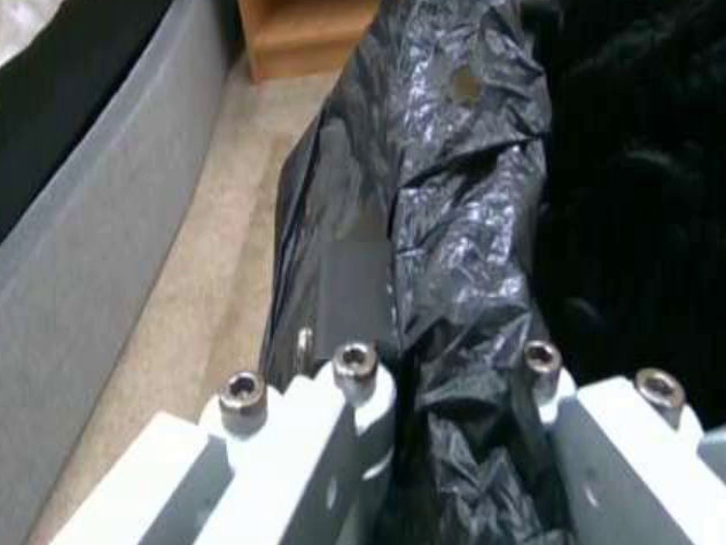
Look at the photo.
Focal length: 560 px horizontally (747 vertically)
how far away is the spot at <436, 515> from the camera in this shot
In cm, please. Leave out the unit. 9.0
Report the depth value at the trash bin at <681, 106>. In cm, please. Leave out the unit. 18.3
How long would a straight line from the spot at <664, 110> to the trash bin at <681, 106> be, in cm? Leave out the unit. 0.5
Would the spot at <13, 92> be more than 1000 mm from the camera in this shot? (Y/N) N
